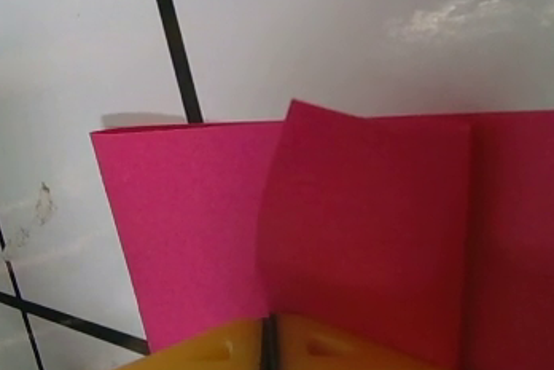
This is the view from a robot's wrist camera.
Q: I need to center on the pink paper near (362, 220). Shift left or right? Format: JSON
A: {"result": "right"}
